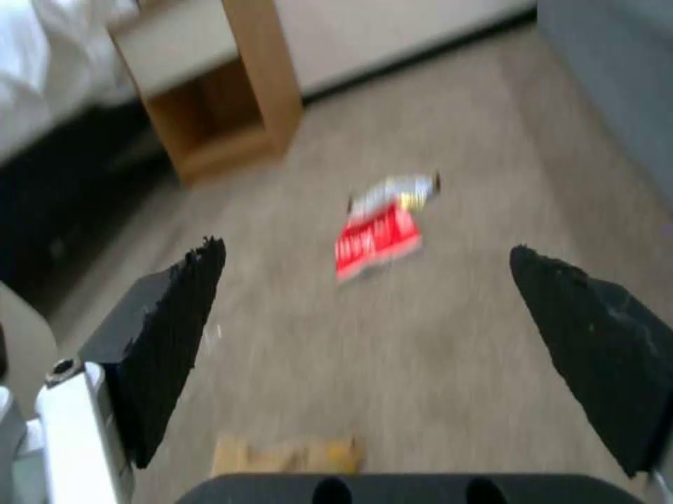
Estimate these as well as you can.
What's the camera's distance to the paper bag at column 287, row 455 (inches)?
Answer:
Its depth is about 16.5 inches.
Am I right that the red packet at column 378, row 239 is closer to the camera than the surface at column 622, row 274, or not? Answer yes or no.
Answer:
No
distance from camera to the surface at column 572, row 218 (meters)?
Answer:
0.561 meters, roughly.
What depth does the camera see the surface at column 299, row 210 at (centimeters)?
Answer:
It's 88.0 centimeters away.
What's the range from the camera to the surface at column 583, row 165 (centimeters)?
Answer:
Looks like 63.2 centimeters.
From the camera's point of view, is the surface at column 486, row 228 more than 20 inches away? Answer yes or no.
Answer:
Yes
